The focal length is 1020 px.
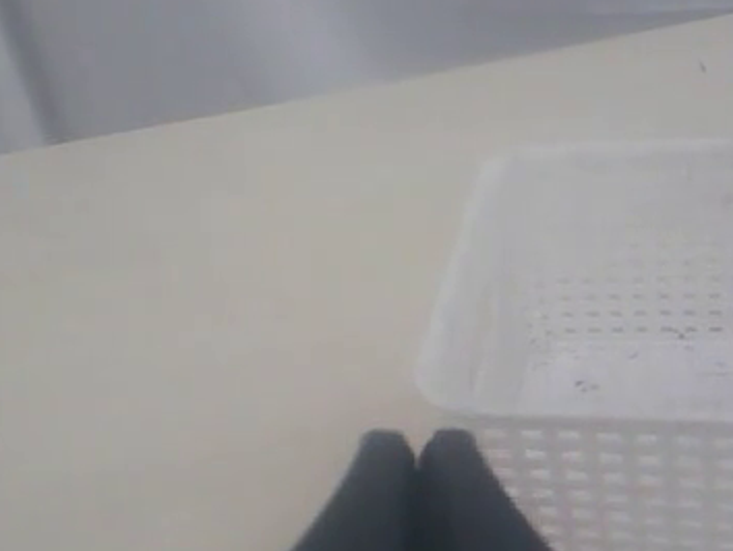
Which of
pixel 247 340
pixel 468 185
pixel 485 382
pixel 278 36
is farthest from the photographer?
pixel 278 36

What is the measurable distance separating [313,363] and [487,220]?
0.393ft

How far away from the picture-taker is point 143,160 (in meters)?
0.668

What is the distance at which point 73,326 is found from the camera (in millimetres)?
516

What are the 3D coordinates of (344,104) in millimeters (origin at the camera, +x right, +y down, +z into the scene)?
(-15, -116, 692)

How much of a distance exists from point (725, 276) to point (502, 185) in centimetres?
9.4

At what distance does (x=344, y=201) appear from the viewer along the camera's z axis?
57.3 cm

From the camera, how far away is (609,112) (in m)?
0.612

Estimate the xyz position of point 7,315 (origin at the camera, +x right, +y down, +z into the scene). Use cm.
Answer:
(-18.3, 2.0, 53.5)

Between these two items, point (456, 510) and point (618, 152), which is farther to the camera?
point (618, 152)

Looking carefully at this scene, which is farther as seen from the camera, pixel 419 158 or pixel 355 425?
pixel 419 158

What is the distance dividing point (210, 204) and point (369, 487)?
512mm

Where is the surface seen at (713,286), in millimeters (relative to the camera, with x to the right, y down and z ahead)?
(136, 4, 394)

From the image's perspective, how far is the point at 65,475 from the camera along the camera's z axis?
42.3 cm

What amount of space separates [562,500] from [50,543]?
20.5 centimetres

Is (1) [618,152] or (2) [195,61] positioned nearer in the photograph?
(1) [618,152]

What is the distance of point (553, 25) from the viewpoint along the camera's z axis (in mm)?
933

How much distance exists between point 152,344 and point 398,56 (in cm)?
52.0

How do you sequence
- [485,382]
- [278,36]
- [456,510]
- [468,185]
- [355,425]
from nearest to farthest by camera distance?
[456,510] < [485,382] < [355,425] < [468,185] < [278,36]

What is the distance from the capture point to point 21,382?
483mm

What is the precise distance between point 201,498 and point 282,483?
3.1 centimetres

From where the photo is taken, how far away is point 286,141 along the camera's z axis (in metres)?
0.655

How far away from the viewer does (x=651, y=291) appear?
0.402m
